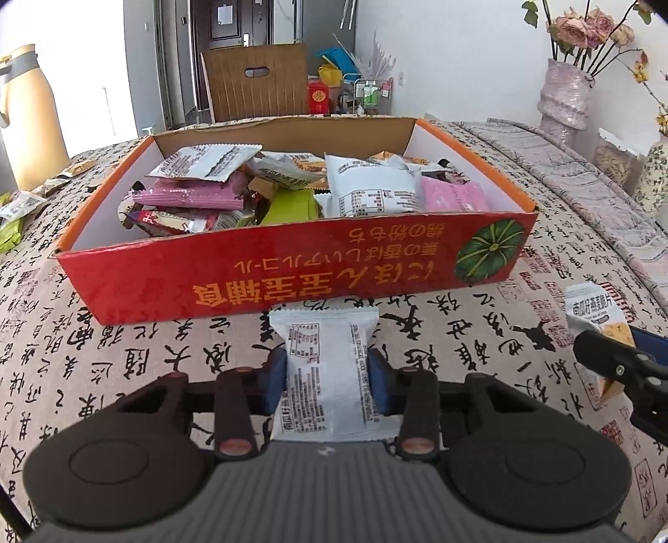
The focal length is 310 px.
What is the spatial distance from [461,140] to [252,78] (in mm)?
818

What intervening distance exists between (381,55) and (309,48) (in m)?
0.93

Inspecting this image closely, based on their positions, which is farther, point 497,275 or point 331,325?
point 497,275

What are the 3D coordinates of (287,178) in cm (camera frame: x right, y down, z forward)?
(-3.2, -8.0, 23.8)

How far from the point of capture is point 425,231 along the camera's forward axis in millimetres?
174

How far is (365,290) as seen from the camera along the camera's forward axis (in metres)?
0.20

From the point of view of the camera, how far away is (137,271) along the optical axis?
0.505ft

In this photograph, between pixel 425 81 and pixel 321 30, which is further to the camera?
pixel 321 30

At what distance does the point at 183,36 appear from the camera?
285.2 centimetres

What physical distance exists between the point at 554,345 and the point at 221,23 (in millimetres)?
4947

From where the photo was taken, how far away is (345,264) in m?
0.18

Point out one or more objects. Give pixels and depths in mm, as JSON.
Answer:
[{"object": "white snack packet", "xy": [324, 367], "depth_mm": 143}, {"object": "red cardboard box", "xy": [293, 272], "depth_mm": 178}]

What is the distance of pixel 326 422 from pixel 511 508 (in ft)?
0.33

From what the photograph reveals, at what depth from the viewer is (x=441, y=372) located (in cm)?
17.1

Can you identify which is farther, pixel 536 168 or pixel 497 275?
pixel 536 168

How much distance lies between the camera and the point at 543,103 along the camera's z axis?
0.51 meters

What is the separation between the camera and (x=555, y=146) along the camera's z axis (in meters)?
0.51

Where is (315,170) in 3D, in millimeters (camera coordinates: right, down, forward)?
(-12, -99, 272)
